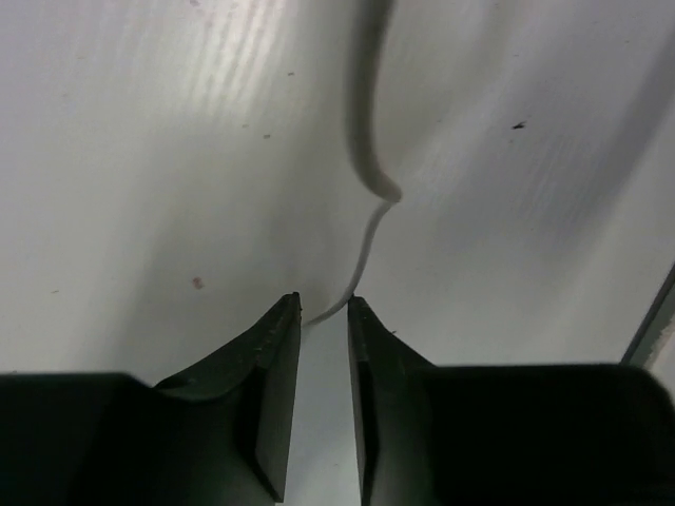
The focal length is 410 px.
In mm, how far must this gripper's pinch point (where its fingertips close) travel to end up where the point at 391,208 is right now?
47

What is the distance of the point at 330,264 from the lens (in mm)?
162

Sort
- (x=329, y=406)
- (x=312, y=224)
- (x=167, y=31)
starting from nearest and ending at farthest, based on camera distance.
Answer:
(x=167, y=31)
(x=312, y=224)
(x=329, y=406)

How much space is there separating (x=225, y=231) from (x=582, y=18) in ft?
0.531

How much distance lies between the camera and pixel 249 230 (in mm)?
151

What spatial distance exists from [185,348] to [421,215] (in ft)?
0.345

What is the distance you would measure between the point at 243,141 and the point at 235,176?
12 mm

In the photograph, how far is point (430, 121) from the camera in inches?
6.18

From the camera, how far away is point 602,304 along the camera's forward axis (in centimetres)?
20.2

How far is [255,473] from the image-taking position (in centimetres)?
8.0

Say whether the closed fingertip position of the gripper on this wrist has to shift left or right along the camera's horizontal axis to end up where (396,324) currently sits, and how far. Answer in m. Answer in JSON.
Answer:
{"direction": "right", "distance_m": 0.030}

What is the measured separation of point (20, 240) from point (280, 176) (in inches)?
3.44

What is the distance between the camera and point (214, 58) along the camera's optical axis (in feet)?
0.440

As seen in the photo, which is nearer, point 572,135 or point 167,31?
point 167,31

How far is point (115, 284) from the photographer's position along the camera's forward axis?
0.474ft

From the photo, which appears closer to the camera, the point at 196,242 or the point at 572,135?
the point at 196,242

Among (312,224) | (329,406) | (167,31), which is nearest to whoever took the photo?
(167,31)

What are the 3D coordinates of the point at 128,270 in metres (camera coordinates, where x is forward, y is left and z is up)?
(0.144, 0.075, -0.006)

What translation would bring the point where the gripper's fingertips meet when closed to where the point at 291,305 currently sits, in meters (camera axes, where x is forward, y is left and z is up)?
(-0.010, 0.010, 0.001)

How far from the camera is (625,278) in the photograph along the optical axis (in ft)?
0.661

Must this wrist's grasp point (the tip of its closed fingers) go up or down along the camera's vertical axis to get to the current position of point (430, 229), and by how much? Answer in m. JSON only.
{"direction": "up", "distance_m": 0.028}

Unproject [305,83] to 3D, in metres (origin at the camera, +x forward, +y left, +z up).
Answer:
(0.143, 0.013, 0.059)

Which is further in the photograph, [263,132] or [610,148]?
[610,148]

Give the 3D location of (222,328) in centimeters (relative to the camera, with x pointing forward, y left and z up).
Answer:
(15.8, 4.6, -2.9)

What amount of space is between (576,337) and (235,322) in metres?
0.164

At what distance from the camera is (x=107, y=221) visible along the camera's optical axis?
0.455 feet
